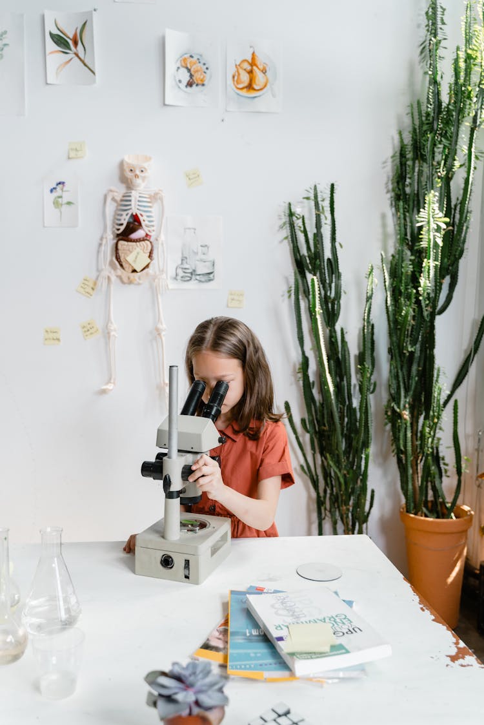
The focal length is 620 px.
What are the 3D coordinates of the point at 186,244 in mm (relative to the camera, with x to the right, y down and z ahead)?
(-244, -522, 2732)

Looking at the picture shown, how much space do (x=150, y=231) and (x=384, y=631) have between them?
1.97m

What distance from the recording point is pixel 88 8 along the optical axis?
2609mm

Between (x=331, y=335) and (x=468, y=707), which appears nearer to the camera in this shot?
(x=468, y=707)

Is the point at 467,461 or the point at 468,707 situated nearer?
the point at 468,707

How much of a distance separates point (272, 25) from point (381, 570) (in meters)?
2.30

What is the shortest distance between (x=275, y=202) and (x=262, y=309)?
48 cm

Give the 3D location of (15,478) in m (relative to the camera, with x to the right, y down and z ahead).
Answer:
(-1.01, 0.52, 2.76)

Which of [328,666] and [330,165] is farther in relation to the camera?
[330,165]

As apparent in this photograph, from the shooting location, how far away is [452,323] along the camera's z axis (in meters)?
2.86

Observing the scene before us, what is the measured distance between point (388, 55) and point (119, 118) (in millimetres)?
1216

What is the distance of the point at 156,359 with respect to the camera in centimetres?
276

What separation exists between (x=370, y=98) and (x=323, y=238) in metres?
0.65

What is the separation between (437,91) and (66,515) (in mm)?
2439

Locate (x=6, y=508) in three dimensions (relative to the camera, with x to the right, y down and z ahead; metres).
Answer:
(-1.05, 0.65, 2.76)

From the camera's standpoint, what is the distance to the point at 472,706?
38.1 inches

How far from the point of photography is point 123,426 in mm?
2777

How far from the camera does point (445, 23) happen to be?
8.54 feet

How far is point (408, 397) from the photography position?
260 centimetres

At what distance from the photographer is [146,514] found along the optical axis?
2818 mm

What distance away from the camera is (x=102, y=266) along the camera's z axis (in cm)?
271
